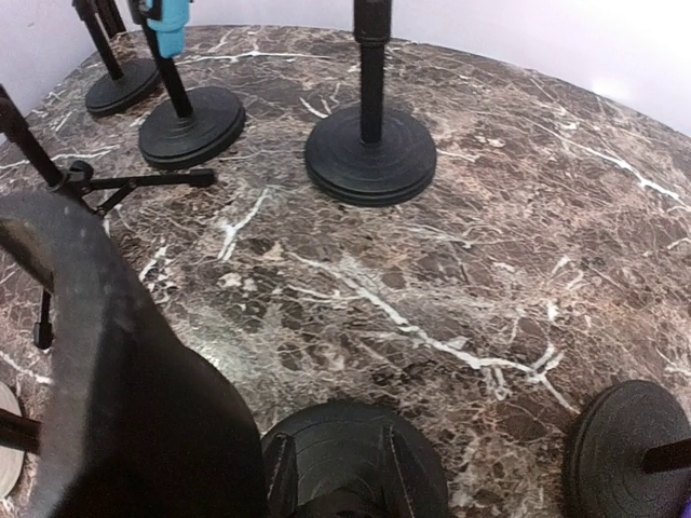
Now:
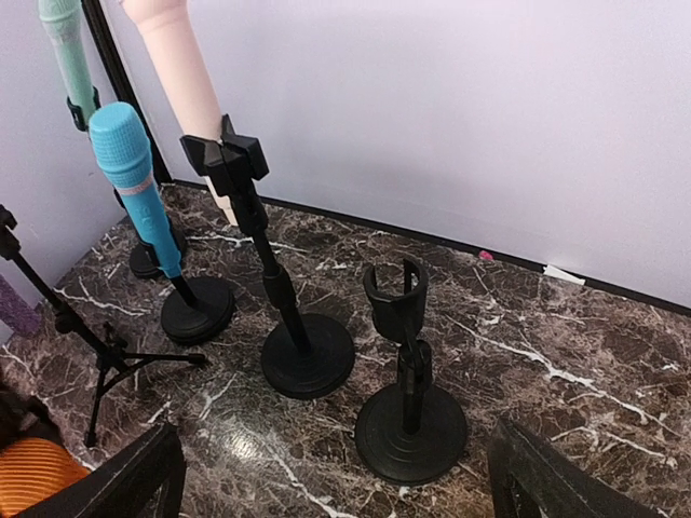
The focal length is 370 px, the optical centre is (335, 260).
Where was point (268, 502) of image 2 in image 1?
[369, 366]
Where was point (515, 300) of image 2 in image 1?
[583, 111]
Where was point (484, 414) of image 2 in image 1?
[601, 217]
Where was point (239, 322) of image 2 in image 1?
[256, 130]
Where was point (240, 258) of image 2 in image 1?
[240, 71]
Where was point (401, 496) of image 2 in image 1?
[552, 321]
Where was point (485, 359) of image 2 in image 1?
[579, 161]
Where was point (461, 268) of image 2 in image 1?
[518, 77]
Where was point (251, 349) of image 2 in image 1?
[283, 156]
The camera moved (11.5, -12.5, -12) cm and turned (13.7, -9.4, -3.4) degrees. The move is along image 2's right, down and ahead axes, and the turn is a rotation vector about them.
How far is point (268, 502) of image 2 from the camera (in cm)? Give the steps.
In image 1: (369, 366)
Lens distortion: too large to triangulate
Estimated depth ≈ 30.8 cm
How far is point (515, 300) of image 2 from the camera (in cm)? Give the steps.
In image 1: (583, 111)
Lens distortion: too large to triangulate
Estimated depth ≈ 43.0 cm
